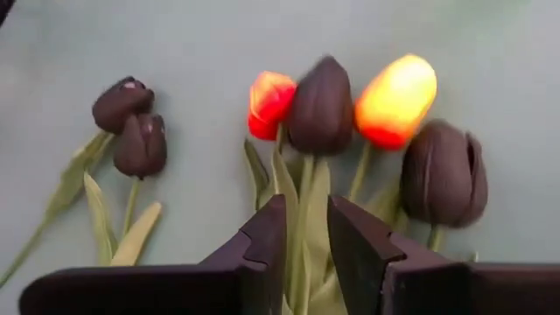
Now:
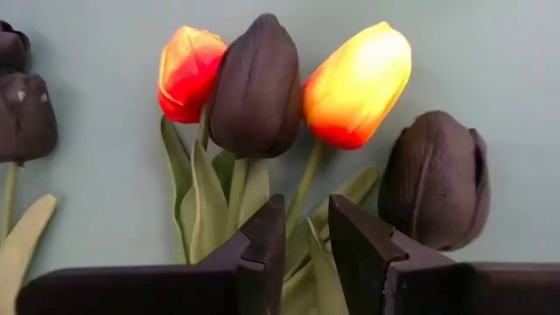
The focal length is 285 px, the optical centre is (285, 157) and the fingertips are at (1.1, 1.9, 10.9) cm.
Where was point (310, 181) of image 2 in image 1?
[362, 177]
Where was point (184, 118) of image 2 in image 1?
[264, 134]
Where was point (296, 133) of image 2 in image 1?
[350, 137]
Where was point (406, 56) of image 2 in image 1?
[430, 75]
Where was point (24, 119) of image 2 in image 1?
[150, 144]
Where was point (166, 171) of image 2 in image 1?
[247, 181]
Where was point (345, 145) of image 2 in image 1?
[388, 145]
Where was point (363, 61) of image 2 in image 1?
[397, 82]
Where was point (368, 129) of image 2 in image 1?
[404, 132]
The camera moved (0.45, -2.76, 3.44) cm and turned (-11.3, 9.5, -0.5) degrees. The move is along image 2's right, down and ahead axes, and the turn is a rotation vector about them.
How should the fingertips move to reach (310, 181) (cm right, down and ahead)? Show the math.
In image 1: (362, 177)
Lens distortion: small
With the camera's turn undone = (362, 177) rotated by (11.3, -9.5, 0.5) degrees = (313, 121)
Shift in y = 121 - 181 = -60 px
Pixels from centre = 121 - 157 = -36 px
Depth = (focal length * move down - pixels from centre * move ahead) / shift = (285 * (-2.76) - (-36) * 3.44) / (-60) = (-786.6 - (-123.84)) / (-60) = -662.76 / (-60) = 11.0 cm
Right of the camera = (x - centre x) * depth / focal length = (310 - 285) * 11.0 / 285 = 1.0 cm
Down from the camera = (y - centre y) * depth / focal length = (181 - 157) * 11.0 / 285 = 0.9 cm
Offset = (right, down, depth) - fingertips = (1.0, 0.9, 11.0) - (1.1, 1.9, 10.9) = (-0.1, -1.0, 0.1) cm
Would closing now pinch that exact spot? yes
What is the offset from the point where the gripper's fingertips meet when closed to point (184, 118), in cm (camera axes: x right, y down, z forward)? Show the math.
In image 1: (264, 134)
Lens distortion: small
With the camera's turn undone = (264, 134) rotated by (11.3, -9.5, 0.5) degrees = (214, 74)
Shift in y = 74 - 118 = -44 px
Pixels from centre = 74 - 157 = -83 px
Depth = (focal length * move down - pixels from centre * move ahead) / shift = (285 * (-2.76) - (-83) * 3.44) / (-44) = (-786.6 - (-285.52)) / (-44) = -501.08 / (-44) = 11.4 cm
Right of the camera = (x - centre x) * depth / focal length = (184 - 285) * 11.4 / 285 = -4.0 cm
Down from the camera = (y - centre y) * depth / focal length = (118 - 157) * 11.4 / 285 = -1.6 cm
Offset = (right, down, depth) - fingertips = (-4.0, -1.6, 11.4) - (1.1, 1.9, 10.9) = (-5.1, -3.5, 0.5) cm
Would closing now pinch that exact spot? no
